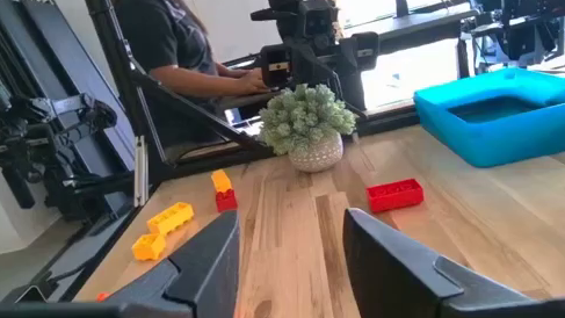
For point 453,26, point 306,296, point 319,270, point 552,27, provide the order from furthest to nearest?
1. point 552,27
2. point 453,26
3. point 319,270
4. point 306,296

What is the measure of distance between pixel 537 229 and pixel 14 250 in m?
3.165

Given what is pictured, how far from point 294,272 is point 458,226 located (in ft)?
0.600

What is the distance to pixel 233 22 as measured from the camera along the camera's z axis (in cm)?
309.3

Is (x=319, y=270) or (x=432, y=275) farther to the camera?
(x=319, y=270)

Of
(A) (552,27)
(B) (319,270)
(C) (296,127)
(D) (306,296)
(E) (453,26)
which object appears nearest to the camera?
(D) (306,296)

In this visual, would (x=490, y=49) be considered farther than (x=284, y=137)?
Yes

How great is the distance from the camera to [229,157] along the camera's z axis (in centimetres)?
76.9

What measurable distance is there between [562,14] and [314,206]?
2.406 meters

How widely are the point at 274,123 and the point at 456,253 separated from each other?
34.9 centimetres

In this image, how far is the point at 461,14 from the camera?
112.6 centimetres

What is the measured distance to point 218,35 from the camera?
3.129 m

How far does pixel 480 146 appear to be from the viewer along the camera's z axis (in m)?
0.510

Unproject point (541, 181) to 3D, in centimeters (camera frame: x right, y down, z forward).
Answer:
(30.4, 2.7, 46.2)

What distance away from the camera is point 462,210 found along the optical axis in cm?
44.1

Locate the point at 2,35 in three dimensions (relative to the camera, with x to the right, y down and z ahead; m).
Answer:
(-1.770, -0.782, 2.259)

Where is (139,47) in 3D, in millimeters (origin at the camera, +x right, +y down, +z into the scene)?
(-365, -286, 940)

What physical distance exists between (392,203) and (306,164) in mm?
182

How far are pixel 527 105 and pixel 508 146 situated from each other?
0.838ft

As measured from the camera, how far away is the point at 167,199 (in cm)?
68.4

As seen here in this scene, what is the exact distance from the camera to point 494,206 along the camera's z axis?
0.436 m

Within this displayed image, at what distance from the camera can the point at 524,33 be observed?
2436mm

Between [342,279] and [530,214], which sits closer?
[342,279]
